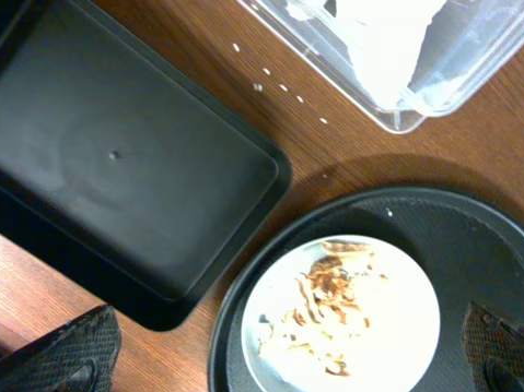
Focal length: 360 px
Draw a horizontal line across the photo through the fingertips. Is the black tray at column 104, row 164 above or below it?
The black tray at column 104, row 164 appears above the fingertips in the photo.
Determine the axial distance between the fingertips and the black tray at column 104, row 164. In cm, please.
Close to 22.3 centimetres.
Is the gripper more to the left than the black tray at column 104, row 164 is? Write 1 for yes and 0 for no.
0
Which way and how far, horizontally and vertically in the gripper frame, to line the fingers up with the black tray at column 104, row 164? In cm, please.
Move the gripper 16.8 centimetres left and 3.9 centimetres down.
